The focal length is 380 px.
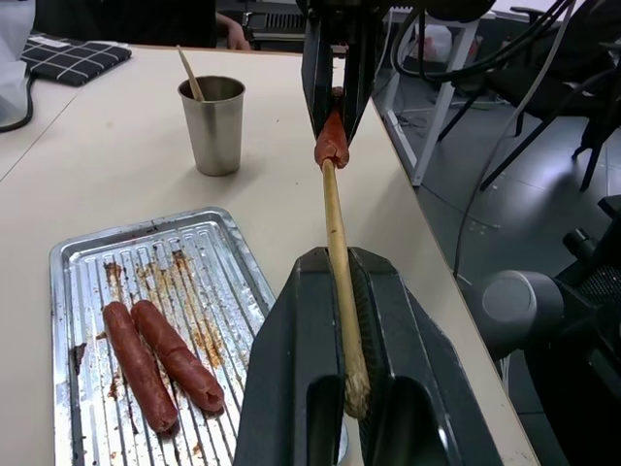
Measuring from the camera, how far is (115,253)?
0.988ft

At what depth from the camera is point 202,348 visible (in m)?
0.246

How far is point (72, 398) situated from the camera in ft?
0.709

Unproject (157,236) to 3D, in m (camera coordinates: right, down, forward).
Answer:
(-0.124, 0.002, 0.319)

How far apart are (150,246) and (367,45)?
0.736 ft

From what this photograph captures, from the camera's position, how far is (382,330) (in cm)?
6.3

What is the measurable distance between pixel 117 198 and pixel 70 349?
17.0cm

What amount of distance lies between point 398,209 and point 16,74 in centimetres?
46.7

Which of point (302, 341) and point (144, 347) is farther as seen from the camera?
point (144, 347)

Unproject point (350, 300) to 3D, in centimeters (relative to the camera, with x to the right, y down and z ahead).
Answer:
(0.9, 1.3, 7.6)

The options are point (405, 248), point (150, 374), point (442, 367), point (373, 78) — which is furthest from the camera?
point (405, 248)

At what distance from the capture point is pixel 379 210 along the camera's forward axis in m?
0.381

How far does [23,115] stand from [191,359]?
1.356 ft

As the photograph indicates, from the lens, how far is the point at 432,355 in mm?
61

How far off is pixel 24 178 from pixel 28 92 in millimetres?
210

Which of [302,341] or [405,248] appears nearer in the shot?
[302,341]

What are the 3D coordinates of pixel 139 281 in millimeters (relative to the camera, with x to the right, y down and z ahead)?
(-124, 35, 283)

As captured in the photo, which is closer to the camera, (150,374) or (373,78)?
(373,78)

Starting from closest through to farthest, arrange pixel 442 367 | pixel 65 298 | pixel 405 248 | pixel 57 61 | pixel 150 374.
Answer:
1. pixel 442 367
2. pixel 150 374
3. pixel 65 298
4. pixel 405 248
5. pixel 57 61

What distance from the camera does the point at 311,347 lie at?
6.1 cm

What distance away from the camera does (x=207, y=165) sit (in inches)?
15.70

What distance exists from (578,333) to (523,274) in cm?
8.6

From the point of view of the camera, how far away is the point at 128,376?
22.1 cm
